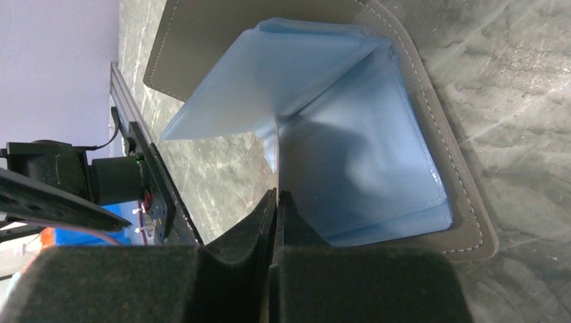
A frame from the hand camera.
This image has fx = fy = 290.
I'd like the distance from the camera to the spot at [497, 89]. Answer in inches.
3.5 inches
From the camera, how far is the spot at [456, 231] (inches)?
4.0 inches
i need the depth for the spot at [161, 154]
Answer in inches.
14.7 inches
Work out how far the spot at [145, 178] is from the camera's viewpoint. Answer in inches.
15.1 inches
